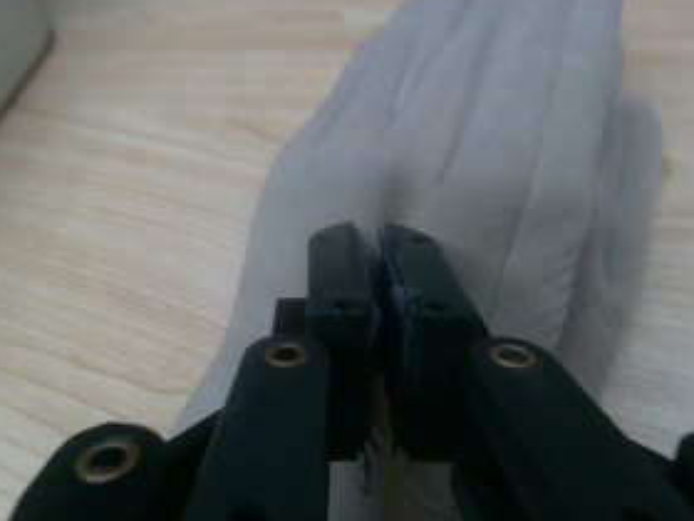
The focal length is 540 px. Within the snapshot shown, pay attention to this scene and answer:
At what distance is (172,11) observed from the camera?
239 mm

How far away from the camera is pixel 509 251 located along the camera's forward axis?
0.398 ft

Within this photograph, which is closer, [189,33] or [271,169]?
[271,169]

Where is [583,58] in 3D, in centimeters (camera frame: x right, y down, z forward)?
(6.6, -5.6, 15.2)

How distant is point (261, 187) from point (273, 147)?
0.017 meters

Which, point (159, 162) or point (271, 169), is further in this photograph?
point (159, 162)

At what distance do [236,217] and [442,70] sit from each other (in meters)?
0.079

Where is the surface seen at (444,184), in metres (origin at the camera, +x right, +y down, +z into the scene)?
(0.026, -0.020, 0.143)

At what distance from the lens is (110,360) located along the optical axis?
154mm

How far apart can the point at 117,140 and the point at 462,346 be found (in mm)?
173

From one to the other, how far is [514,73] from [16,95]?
0.212m

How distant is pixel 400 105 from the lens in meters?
0.169

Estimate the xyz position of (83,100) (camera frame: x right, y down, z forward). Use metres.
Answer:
(-0.112, -0.068, 0.220)

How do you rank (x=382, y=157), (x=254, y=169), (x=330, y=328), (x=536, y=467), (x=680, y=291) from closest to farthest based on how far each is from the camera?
(x=536, y=467), (x=330, y=328), (x=680, y=291), (x=382, y=157), (x=254, y=169)

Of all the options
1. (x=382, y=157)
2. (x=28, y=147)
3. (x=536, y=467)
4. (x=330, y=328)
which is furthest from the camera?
(x=28, y=147)

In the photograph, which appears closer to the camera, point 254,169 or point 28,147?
point 254,169

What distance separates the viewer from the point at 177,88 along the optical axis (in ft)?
0.691

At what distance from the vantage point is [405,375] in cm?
8.0

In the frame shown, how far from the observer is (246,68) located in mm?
207

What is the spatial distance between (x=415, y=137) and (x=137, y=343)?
0.333 feet

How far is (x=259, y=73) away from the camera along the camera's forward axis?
0.205 m

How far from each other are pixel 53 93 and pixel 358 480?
0.217 meters

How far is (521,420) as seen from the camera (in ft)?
0.206
